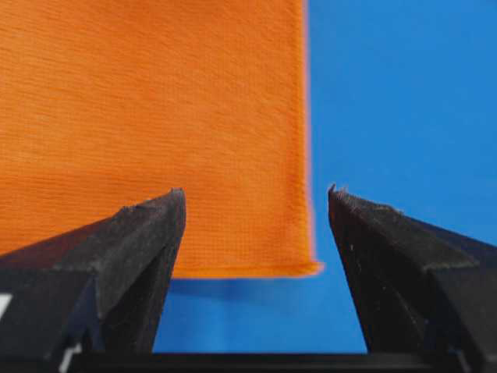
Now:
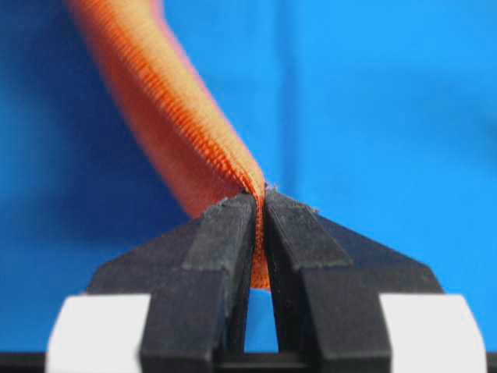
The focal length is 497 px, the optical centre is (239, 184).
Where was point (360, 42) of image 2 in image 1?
out of view
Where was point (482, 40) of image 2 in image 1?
out of view
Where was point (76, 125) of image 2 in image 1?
out of view
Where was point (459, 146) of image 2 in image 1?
out of view
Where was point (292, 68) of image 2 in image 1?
out of view
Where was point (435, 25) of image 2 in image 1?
out of view
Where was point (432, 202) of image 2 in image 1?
[410, 34]
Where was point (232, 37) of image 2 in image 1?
out of view
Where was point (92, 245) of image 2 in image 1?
out of view
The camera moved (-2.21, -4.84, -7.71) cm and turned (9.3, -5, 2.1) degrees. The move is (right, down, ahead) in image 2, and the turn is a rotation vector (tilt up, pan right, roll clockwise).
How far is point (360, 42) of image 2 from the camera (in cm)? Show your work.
In image 1: out of view, so can't triangulate
Estimated depth ≈ 33.9 cm
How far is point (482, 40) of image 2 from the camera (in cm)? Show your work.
In image 1: out of view, so can't triangulate
Estimated depth ≈ 35.3 cm
